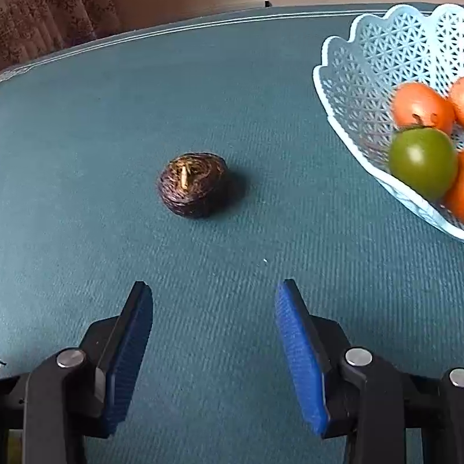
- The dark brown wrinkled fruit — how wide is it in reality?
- Best guess: 3.9 cm.
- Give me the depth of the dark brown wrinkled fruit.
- That's 18.8 cm.
